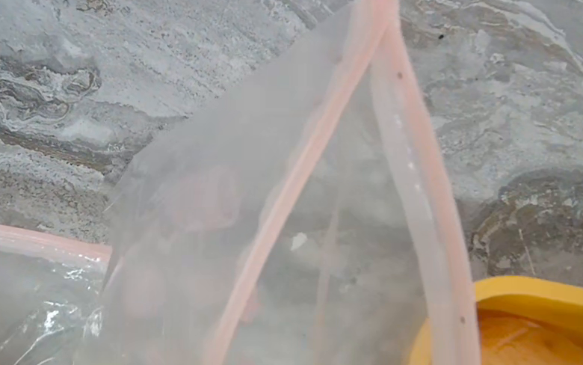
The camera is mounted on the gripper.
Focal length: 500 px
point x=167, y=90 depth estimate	33.5 centimeters
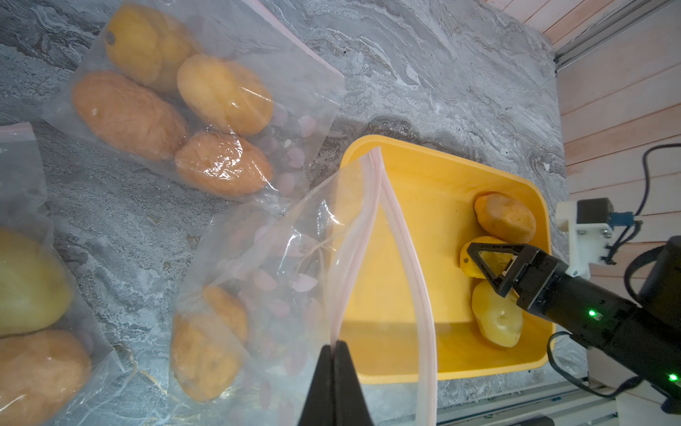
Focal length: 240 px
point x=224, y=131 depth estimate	22.5 centimeters
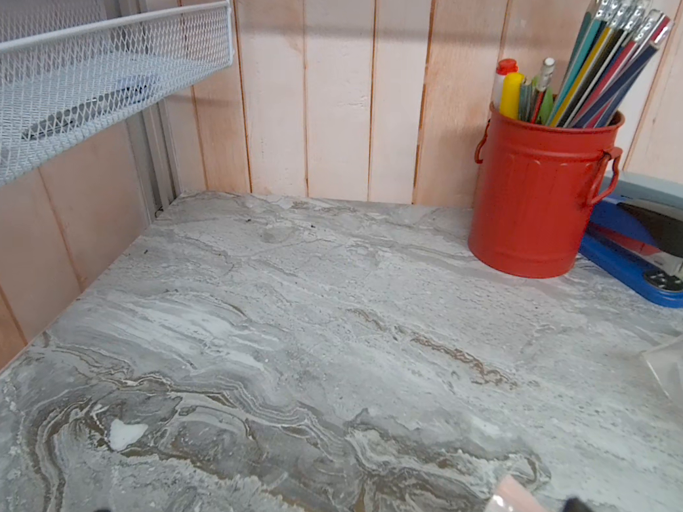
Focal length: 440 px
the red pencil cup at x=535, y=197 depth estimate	31.7 centimeters
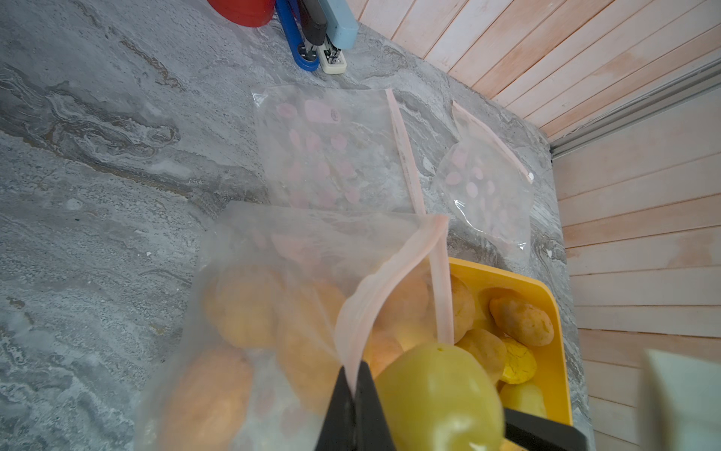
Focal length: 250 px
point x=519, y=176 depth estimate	54.9 centimeters
